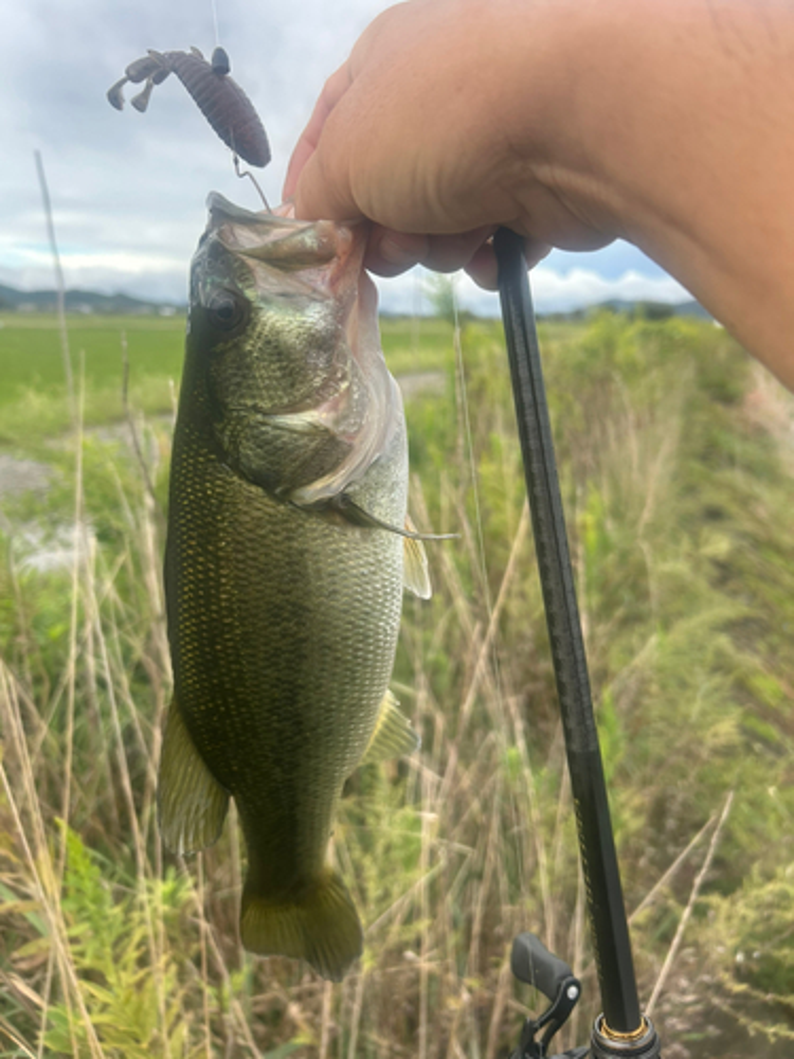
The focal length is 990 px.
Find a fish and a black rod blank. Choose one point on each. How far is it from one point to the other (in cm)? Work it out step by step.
Fish: pixel (286, 568), depth ≈ 42.8 cm
Black rod blank: pixel (564, 642), depth ≈ 41.1 cm
Gap across the image ≈ 12.1 cm
Depth gap = 42.8 - 41.1 = 1.7 cm
Distance = √(gap across the image² + depth gap²) = √(12.1² + 1.7²) = 12.2 cm
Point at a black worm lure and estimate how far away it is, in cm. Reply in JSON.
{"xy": [204, 94], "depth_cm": 38.4}
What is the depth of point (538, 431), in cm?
40.4
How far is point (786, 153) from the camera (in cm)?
28.9
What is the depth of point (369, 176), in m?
0.396
